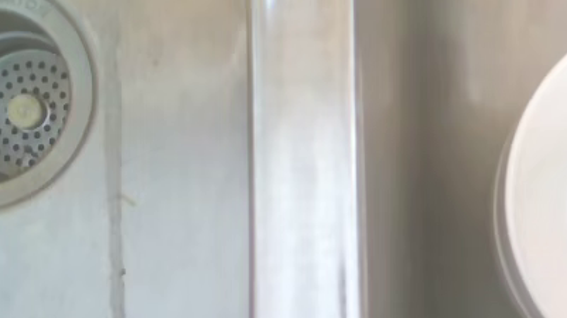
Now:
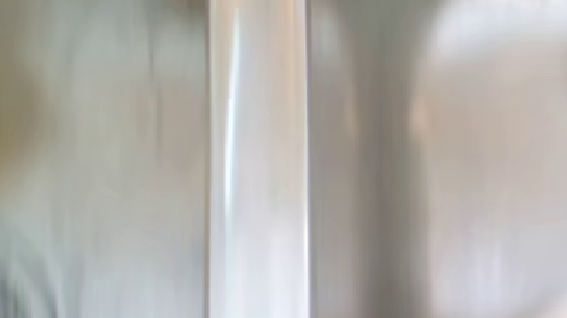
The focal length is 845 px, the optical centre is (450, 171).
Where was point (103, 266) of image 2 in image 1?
[142, 28]
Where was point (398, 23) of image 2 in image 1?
out of view
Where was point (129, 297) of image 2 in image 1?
[169, 59]
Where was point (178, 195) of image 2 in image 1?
out of view
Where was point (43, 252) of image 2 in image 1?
[82, 14]
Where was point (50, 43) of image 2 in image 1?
out of view
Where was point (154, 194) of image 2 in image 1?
out of view
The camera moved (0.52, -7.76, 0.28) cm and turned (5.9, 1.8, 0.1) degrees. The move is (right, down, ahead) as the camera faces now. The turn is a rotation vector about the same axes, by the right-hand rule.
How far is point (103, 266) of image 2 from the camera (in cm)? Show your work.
Match in image 1: (142, 28)
Lens distortion: small
With the camera's turn undone = (142, 28) rotated by (-5.9, -1.8, -0.1) degrees = (115, 116)
Disparity in y = 116 - 266 = -150 px
Pixels from centre = 116 - 171 = -55 px
Depth = (focal length * move down - pixels from centre * move ahead) / disparity = (845 * (-7.76) - (-55) * 0.28) / (-150) = (-6557.2 - (-15.4)) / (-150) = -6541.8 / (-150) = 43.6 cm
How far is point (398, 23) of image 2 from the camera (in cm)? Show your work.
Match in image 1: out of view, so can't triangulate
Estimated depth ≈ 43.8 cm
